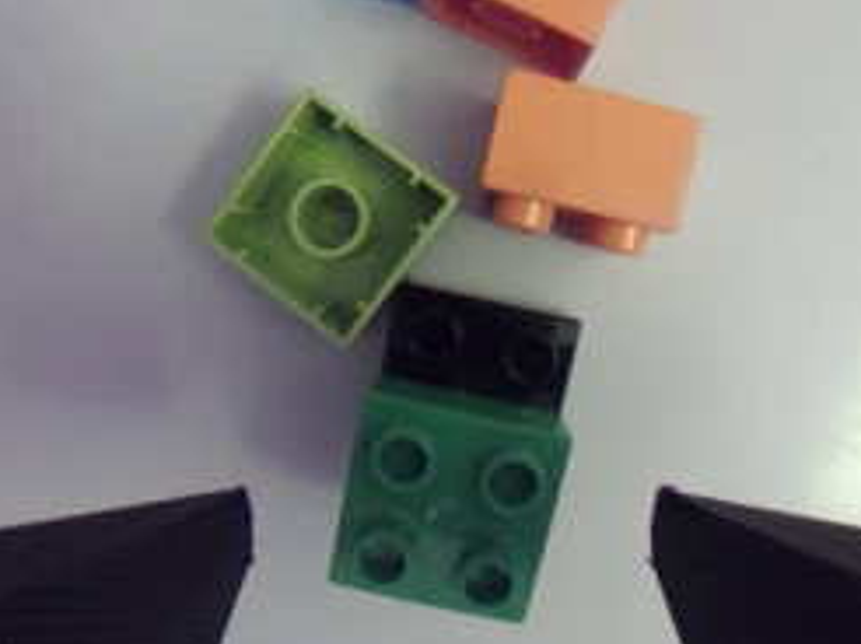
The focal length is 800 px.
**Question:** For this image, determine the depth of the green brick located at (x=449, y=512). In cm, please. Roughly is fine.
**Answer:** 11 centimeters.

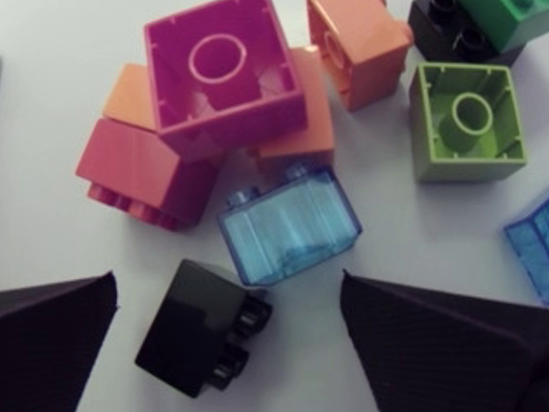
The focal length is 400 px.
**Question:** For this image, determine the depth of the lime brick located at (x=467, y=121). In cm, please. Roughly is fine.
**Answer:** 11 centimeters.

